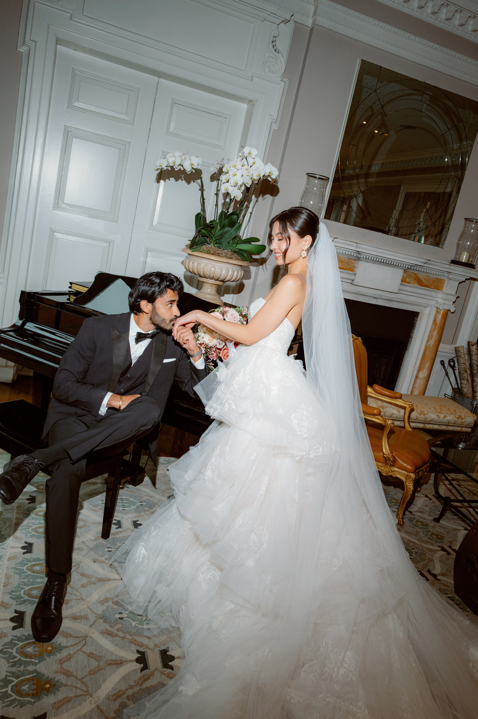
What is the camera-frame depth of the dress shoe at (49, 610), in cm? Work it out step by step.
Edge pixels: (62, 574), (39, 642)
True size across the line of sight ≈ 26.8 cm
Size in the image = √((62 - 39)² + (642 - 574)²) = 72 px
Focal length ≈ 560 px
Depth = focal length · true size / size in the image = 560 · 26.8 / 72 = 208.4 cm
